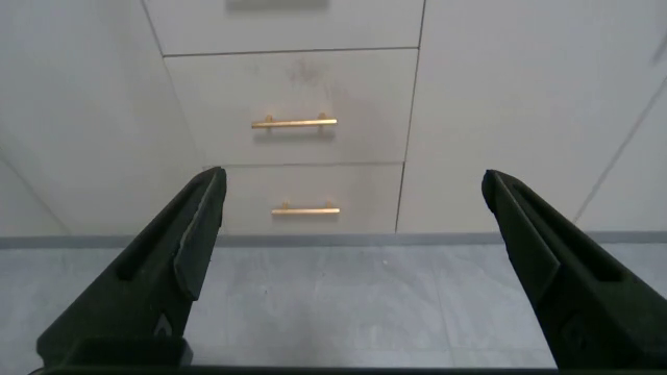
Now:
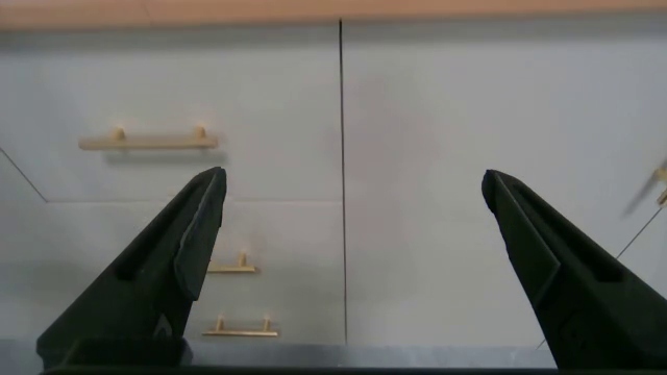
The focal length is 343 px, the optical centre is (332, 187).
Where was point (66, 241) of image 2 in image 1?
[176, 100]
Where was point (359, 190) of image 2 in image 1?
[433, 36]
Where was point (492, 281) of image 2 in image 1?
[529, 153]
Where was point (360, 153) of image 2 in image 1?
out of view
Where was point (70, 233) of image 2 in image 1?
[182, 90]
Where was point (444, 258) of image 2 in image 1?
[492, 122]
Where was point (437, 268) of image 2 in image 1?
[484, 134]
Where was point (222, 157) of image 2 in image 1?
out of view
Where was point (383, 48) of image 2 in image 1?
out of view
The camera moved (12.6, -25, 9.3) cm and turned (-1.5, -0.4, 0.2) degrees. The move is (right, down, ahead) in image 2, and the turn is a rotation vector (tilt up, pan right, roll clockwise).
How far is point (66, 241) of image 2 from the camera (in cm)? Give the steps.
In image 1: (176, 100)
Lens distortion: small
Corrected for the turn = (176, 100) rotated by (1.5, 0.4, -0.2) degrees = (177, 91)
Parallax in y = 91 - 241 = -150 px
Pixels from centre = 91 - 187 = -96 px
Depth = (focal length * move down - pixels from centre * move ahead) / parallax = (343 * (-25) - (-96) * 9.3) / (-150) = (-8575 - (-892.8)) / (-150) = -7682.2 / (-150) = 51.2 cm
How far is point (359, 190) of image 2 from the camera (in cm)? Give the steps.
In image 1: (433, 36)
Lens distortion: small
Corrected for the turn = (433, 36) rotated by (1.5, 0.4, -0.2) degrees = (436, 24)
Parallax in y = 24 - 190 = -166 px
Pixels from centre = 24 - 187 = -163 px
Depth = (focal length * move down - pixels from centre * move ahead) / parallax = (343 * (-25) - (-163) * 9.3) / (-166) = (-8575 - (-1515.9)) / (-166) = -7059.1 / (-166) = 42.5 cm
